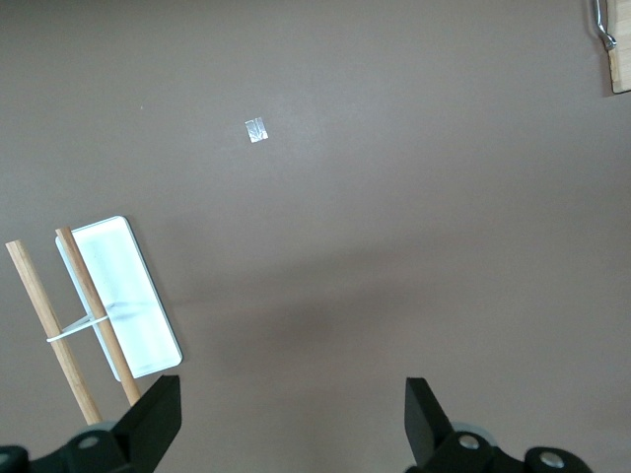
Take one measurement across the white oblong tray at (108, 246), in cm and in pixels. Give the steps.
True span ≈ 24.0 cm
Edge pixels: (98, 222), (158, 370)
Apparent span = √((158 − 98)² + (370 − 222)²) = 160 px
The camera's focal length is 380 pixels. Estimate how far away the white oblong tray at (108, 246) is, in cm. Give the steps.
Depth = focal length × true span / apparent span = 380 × 24.0 / 160 = 57.0 cm
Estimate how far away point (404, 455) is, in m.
0.628
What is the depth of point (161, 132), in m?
0.533
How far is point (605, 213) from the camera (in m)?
0.572
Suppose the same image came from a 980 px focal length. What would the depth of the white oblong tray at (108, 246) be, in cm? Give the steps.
Depth = focal length × true span / apparent span = 980 × 24.0 / 160 = 147.0 cm
